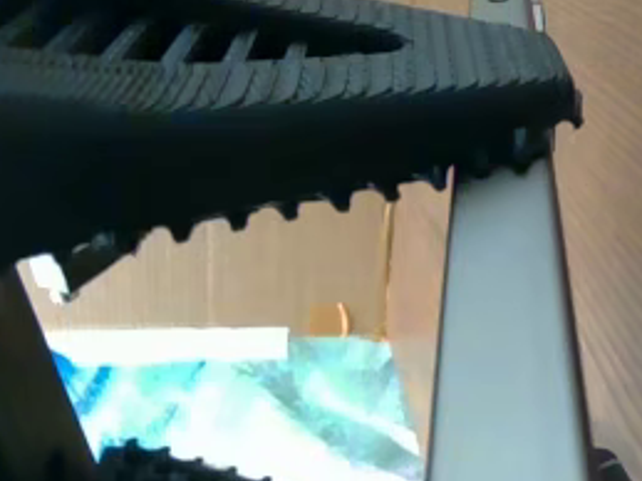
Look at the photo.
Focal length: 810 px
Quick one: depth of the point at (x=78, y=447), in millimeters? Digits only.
147
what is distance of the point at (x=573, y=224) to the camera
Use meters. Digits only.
0.337
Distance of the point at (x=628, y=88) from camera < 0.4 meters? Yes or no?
yes
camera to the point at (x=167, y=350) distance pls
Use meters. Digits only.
0.893
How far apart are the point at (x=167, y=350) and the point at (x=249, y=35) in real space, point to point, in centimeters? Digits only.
84.2
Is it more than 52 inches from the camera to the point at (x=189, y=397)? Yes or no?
no
